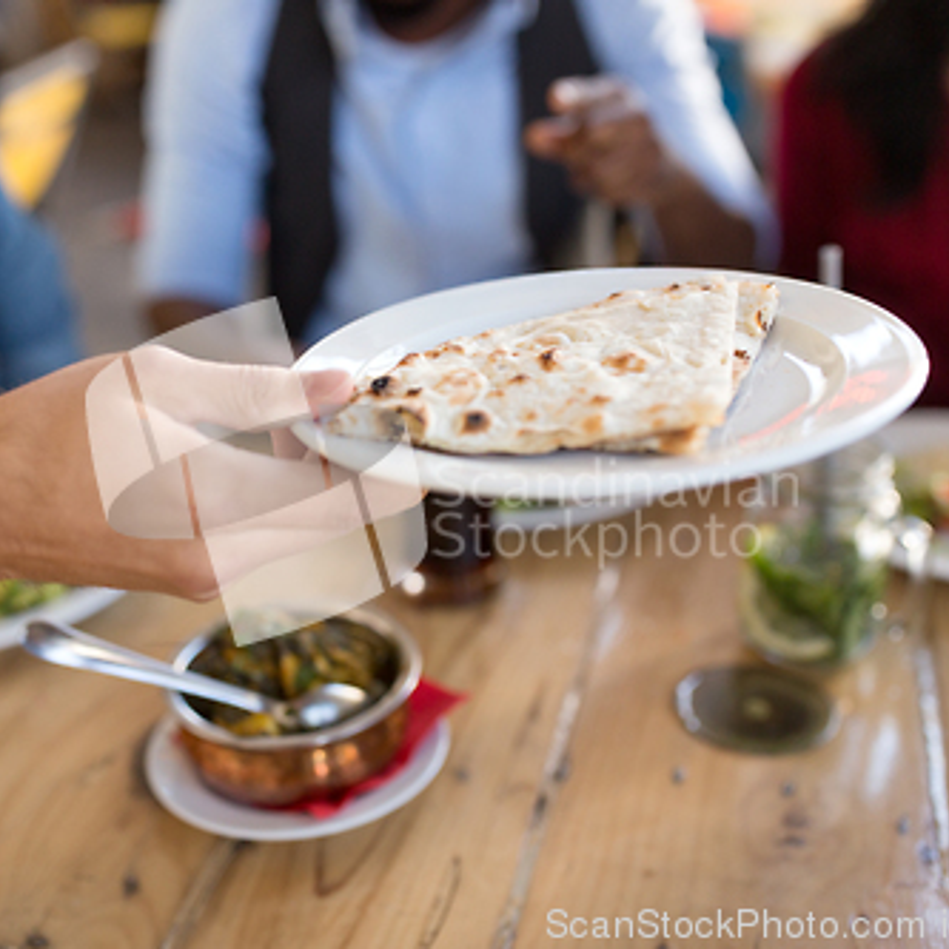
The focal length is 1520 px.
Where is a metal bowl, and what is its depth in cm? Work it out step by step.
Pixel: (303, 750)
Opposite edges: (198, 768), (411, 693)
Span in the image = sqrt((411 - 198)**2 + (768 - 693)**2) = 226 px
Physical span ~ 11.3 cm
Distance = focal length * physical span / span in the image = 1520 * 11.3 / 226 = 76.0 cm
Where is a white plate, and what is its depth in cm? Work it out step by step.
Pixel: (759, 434)
Opposite edges: (303, 366), (924, 377)
Span in the image = sqrt((924 - 303)**2 + (377 - 366)**2) = 621 px
Physical span ~ 27.8 cm
Distance = focal length * physical span / span in the image = 1520 * 27.8 / 621 = 68.0 cm
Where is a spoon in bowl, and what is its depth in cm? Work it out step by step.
Pixel: (189, 682)
Opposite edges: (24, 639), (351, 713)
Span in the image = sqrt((351 - 24)**2 + (713 - 639)**2) = 335 px
Physical span ~ 16.9 cm
Distance = focal length * physical span / span in the image = 1520 * 16.9 / 335 = 76.7 cm
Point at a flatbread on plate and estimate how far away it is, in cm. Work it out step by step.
Pixel: (574, 377)
Opposite edges: (329, 423), (762, 337)
Span in the image = sqrt((762 - 329)**2 + (423 - 337)**2) = 441 px
Physical span ~ 20.7 cm
Distance = focal length * physical span / span in the image = 1520 * 20.7 / 441 = 71.3 cm
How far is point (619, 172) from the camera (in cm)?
121.5
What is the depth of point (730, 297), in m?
0.758
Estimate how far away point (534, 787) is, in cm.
80.9
